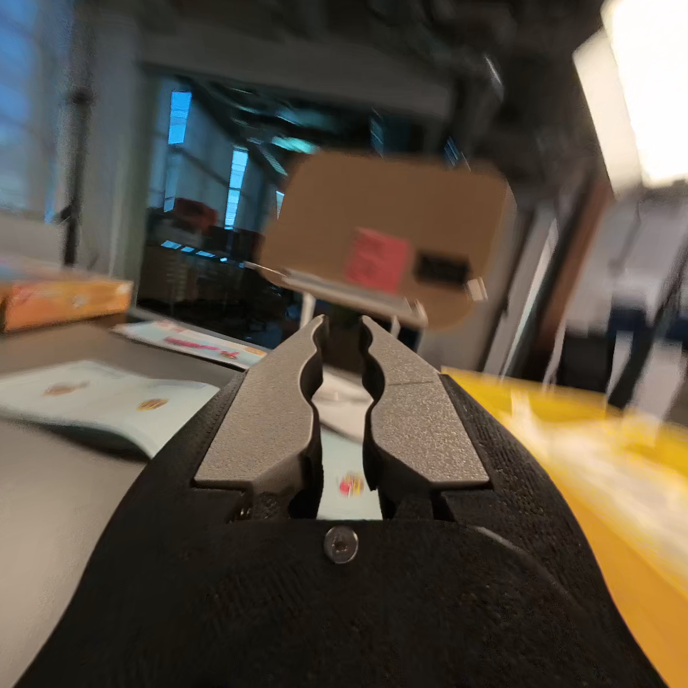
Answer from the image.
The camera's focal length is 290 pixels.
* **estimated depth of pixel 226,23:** 8 ft
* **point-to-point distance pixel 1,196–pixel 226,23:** 8 ft
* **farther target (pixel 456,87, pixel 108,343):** pixel 456,87
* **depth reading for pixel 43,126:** 8 ft
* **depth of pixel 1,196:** 8 ft
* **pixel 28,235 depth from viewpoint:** 8 ft
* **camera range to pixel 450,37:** 7 ft
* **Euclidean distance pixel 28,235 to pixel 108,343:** 11 ft
